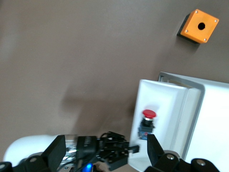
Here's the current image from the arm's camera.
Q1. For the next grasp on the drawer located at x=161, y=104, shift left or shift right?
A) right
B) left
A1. A) right

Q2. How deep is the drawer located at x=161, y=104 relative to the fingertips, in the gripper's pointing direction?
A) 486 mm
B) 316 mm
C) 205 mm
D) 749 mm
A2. C) 205 mm

